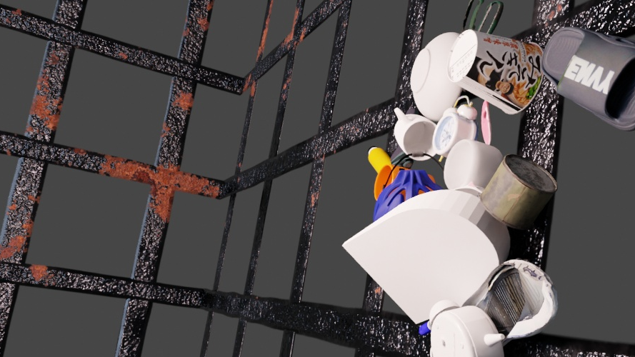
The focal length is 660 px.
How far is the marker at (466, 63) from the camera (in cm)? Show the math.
Edges: (469, 29), (488, 102)
Physical span across the view ≈ 14.0 cm
Span in the image = √((488 − 469)² + (102 − 29)²) = 75 px
Depth = focal length × physical span ÷ span in the image = 660 × 14.0 ÷ 75 = 123.2 cm
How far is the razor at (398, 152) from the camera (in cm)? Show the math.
Edges: (410, 106), (406, 168)
Physical span across the view ≈ 13.2 cm
Span in the image = √((410 − 406)² + (168 − 106)²) = 62 px
Depth = focal length × physical span ÷ span in the image = 660 × 13.2 ÷ 62 = 140.5 cm
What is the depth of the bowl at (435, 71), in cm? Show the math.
Edges: (433, 38), (438, 120)
Physical span across the view ≈ 16.2 cm
Span in the image = √((438 − 433)² + (120 − 38)²) = 82 px
Depth = focal length × physical span ÷ span in the image = 660 × 16.2 ÷ 82 = 130.4 cm
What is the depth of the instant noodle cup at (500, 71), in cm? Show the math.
Edges: (448, 61), (541, 82)
Physical span across the view ≈ 15.6 cm
Span in the image = √((541 − 448)² + (82 − 61)²) = 95 px
Depth = focal length × physical span ÷ span in the image = 660 × 15.6 ÷ 95 = 108.4 cm
